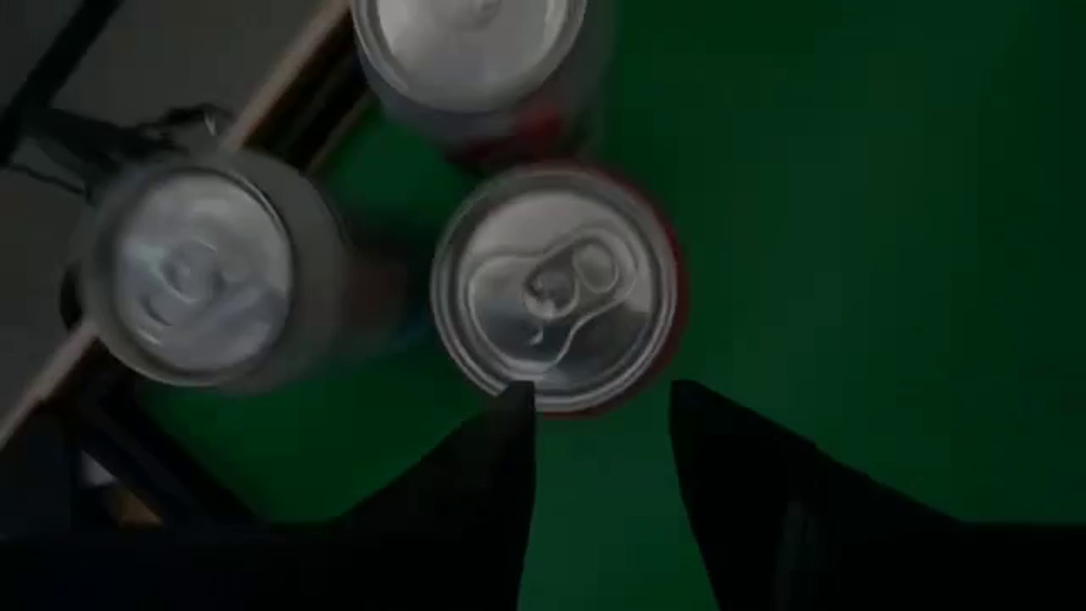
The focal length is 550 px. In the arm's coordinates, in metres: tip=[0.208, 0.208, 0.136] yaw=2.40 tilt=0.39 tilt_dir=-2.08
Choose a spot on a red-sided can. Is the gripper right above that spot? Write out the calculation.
Red-sided can: at (557, 284)
Where the gripper would land: (598, 399)
Gap right in the image ~ -0.008 m
Gap up in the image ~ 0.025 m
Image right, in the arm's axes = (cos(yaw), sin(yaw)) = (cos(2.40), sin(2.40)) = (-0.737, 0.675)
Image up, in the arm's axes = (-sin(yaw), cos(yaw)) = (-0.675, -0.737)
Move = gap right * image right + gap up * image up = -0.008 * (-0.737, 0.675) + 0.025 * (-0.675, -0.737) = (-0.011, -0.024) m
New position = tip + move = (0.208, 0.208) + (-0.011, -0.024) = (0.197, 0.184) m
Length of the move = sqrt((-0.011)**2 + (-0.024)**2) = 0.026 m
Lined up (within 0.02 m)? 0.026 >= 0.02, so no
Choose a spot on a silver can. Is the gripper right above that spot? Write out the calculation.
Silver can: at (201, 270)
Where the gripper would land: (598, 399)
Gap right in the image ~ -0.094 m
Gap up in the image ~ 0.030 m
Image right, in the arm's axes = (cos(yaw), sin(yaw)) = (cos(2.40), sin(2.40)) = (-0.737, 0.675)
Image up, in the arm's axes = (-sin(yaw), cos(yaw)) = (-0.675, -0.737)
Move = gap right * image right + gap up * image up = -0.094 * (-0.737, 0.675) + 0.030 * (-0.675, -0.737) = (0.049, -0.086) m
New position = tip + move = (0.208, 0.208) + (0.049, -0.086) = (0.257, 0.122) m
Length of the move = sqrt(0.049**2 + (-0.086)**2) = 0.099 m
Lined up (within 0.02 m)? 0.099 >= 0.02, so no
